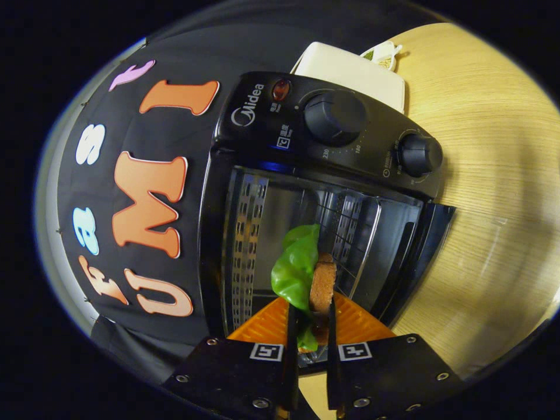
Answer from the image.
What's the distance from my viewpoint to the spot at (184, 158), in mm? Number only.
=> 512
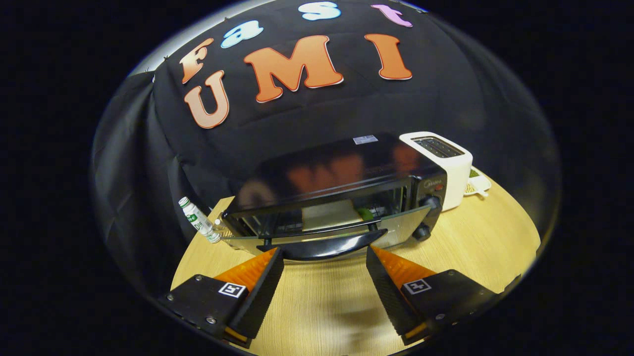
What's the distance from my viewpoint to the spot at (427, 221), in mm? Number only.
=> 198
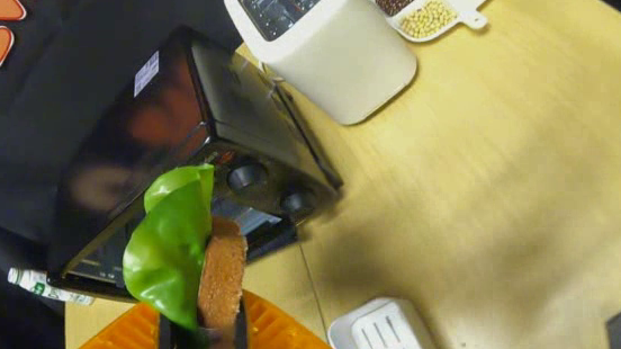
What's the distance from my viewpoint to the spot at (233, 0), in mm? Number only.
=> 393
